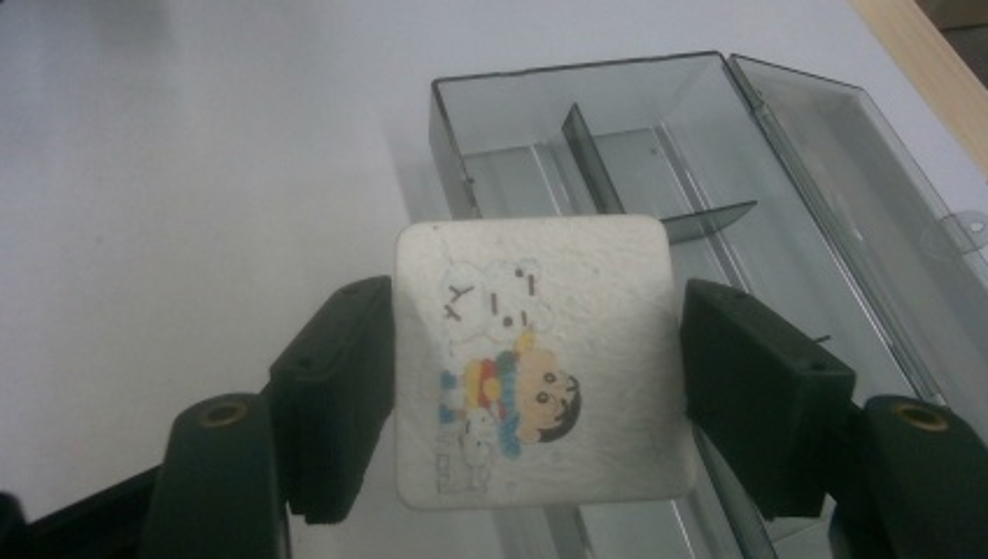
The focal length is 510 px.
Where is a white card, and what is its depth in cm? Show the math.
Location: (539, 406)
Opposite edges: (536, 220), (548, 504)
Size in pixels = sqrt((548 - 536)^2 + (504 - 220)^2) = 284 px
Physical size ≈ 5.0 cm
Distance = focal length * physical size / size in pixels = 510 * 5.0 / 284 = 9.0 cm
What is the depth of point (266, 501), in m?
0.05
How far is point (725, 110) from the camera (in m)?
0.21
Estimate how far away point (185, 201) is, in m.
0.19
